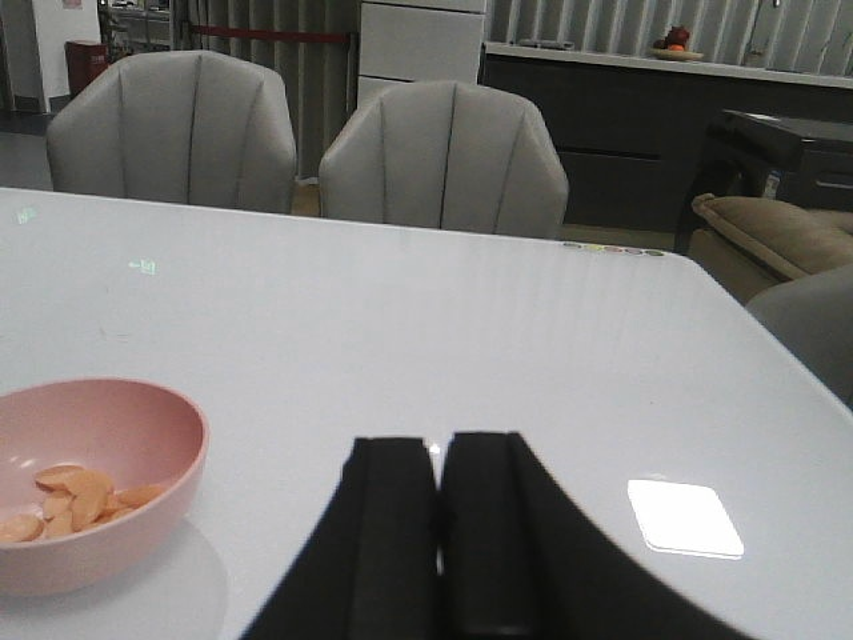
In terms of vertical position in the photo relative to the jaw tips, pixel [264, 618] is further down.
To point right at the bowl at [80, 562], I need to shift 14.8 centimeters left and 12.8 centimeters down.
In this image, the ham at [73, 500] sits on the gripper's left.
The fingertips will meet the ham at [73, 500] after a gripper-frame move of 18.9 centimeters left, 14.9 centimeters down and 19.2 centimeters forward.
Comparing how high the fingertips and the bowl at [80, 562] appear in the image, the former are higher.
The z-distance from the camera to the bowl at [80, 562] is 27.8 centimeters.
